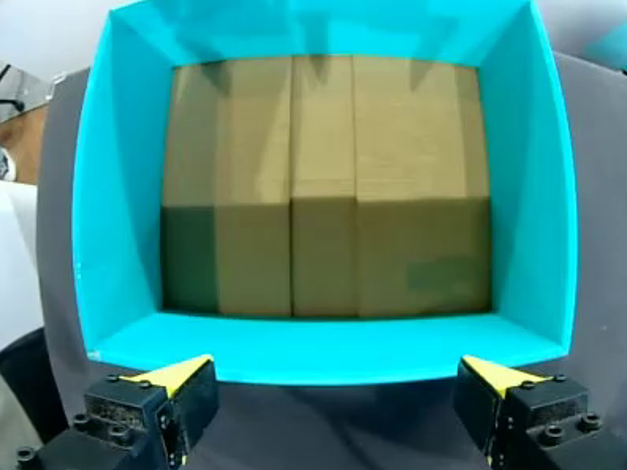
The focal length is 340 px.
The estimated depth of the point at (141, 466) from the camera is 5.7 cm.
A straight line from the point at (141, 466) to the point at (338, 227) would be 28.7 cm long.
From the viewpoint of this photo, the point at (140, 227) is 29.9 cm away.
